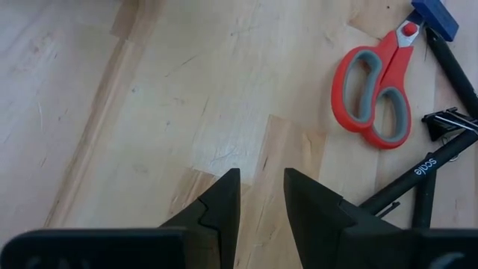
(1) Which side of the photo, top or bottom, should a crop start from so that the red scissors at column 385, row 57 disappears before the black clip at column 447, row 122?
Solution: Top.
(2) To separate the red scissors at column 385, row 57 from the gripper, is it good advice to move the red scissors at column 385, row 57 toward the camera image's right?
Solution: Yes.
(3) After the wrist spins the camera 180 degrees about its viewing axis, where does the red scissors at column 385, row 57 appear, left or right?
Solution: Left.
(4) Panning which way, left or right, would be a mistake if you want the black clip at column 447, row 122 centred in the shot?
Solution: Left.
